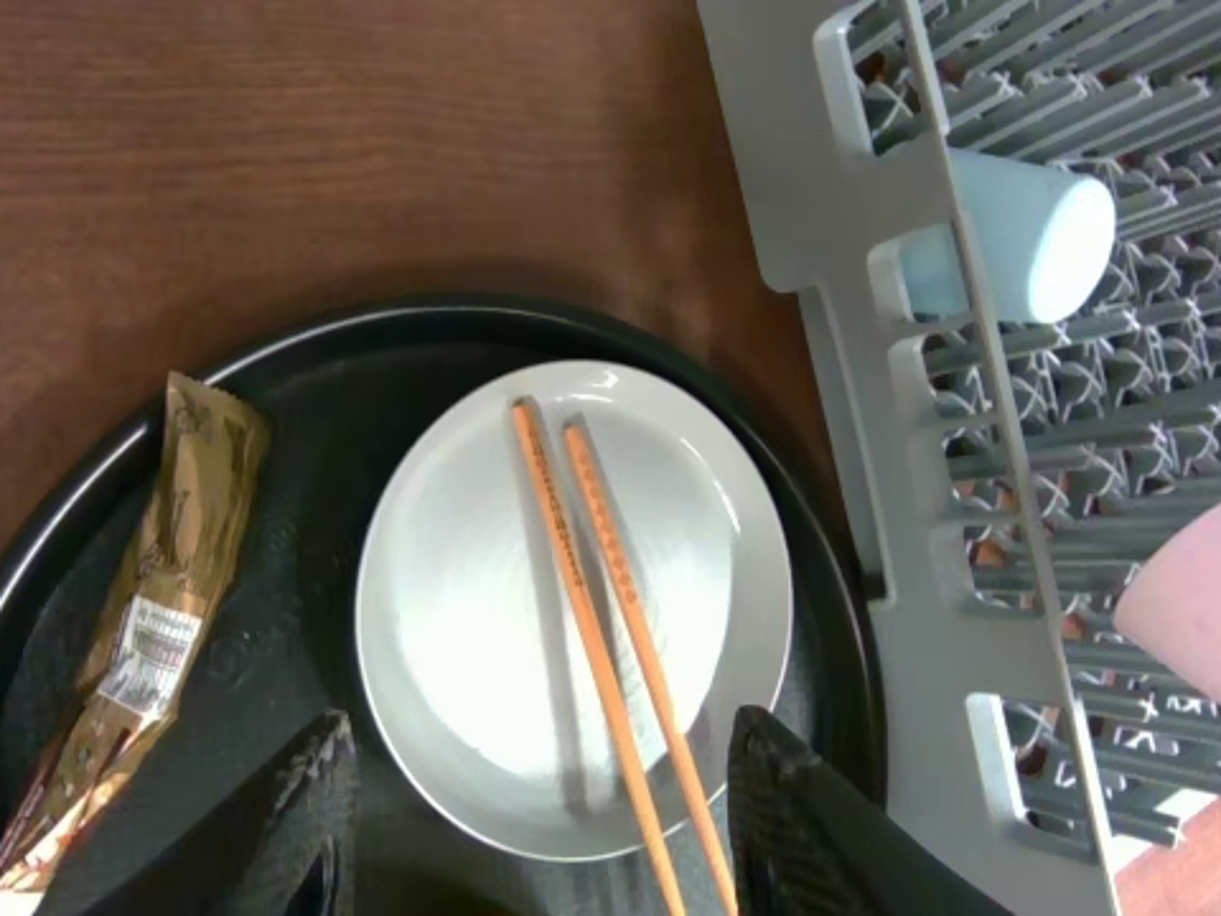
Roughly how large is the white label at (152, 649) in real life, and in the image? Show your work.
Real size ≈ 2.9 cm
Edge pixels: (130, 708), (168, 608)
Size in the image = sqrt((168 - 130)^2 + (708 - 608)^2) = 107 px
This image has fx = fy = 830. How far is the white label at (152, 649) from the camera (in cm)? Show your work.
Depth = focal length * real size / size in the image = 830 * 2.9 / 107 = 22.5 cm
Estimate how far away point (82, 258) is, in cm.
27.3
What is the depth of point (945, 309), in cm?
33.3
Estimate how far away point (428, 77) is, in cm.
33.7
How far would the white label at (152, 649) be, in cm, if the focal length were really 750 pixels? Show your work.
Depth = focal length * real size / size in the image = 750 * 2.9 / 107 = 20.3 cm
